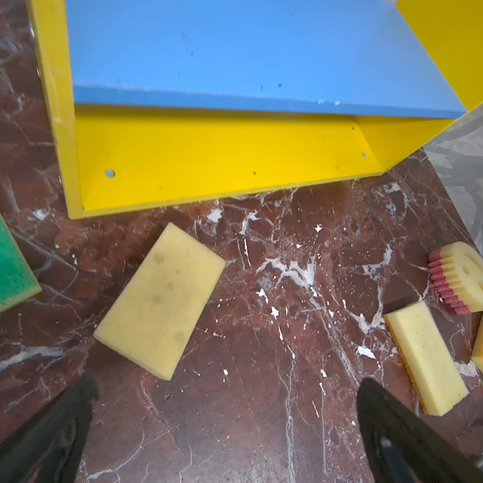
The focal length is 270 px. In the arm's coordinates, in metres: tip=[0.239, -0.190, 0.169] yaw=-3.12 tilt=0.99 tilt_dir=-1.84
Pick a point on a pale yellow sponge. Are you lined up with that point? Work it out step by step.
Pale yellow sponge: pixel (145, 327)
Spot straight below the gripper: (142, 391)
Gap right in the image ≈ -0.007 m
Gap up in the image ≈ 0.045 m
Image right, in the arm's axes = (cos(yaw), sin(yaw)) = (cos(-3.12), sin(-3.12)) = (-1.000, -0.022)
Image up, in the arm's axes = (-sin(yaw), cos(yaw)) = (0.022, -1.000)
Move = gap right × image right + gap up × image up = -0.007 × (-1.000, -0.022) + 0.045 × (0.022, -1.000) = (0.008, -0.045) m
New position = tip + move = (0.239, -0.190) + (0.008, -0.045) = (0.247, -0.235) m
Length of the move = √(0.008² + (-0.045)²) = 0.046 m
Lined up (within 0.02 m)? 0.046 ≥ 0.02, so no
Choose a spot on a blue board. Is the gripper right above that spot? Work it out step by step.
Blue board: pixel (282, 56)
Spot straight below the gripper: (142, 391)
Gap right in the image ≈ 0.063 m
Gap up in the image ≈ 0.243 m
Image right, in the arm's axes = (cos(yaw), sin(yaw)) = (cos(-3.12), sin(-3.12)) = (-1.000, -0.022)
Image up, in the arm's axes = (-sin(yaw), cos(yaw)) = (0.022, -1.000)
Move = gap right × image right + gap up × image up = 0.063 × (-1.000, -0.022) + 0.243 × (0.022, -1.000) = (-0.058, -0.244) m
New position = tip + move = (0.239, -0.190) + (-0.058, -0.244) = (0.181, -0.434) m
Length of the move = √((-0.058)² + (-0.244)²) = 0.251 m
Lined up (within 0.02 m)? 0.251 ≥ 0.02, so no
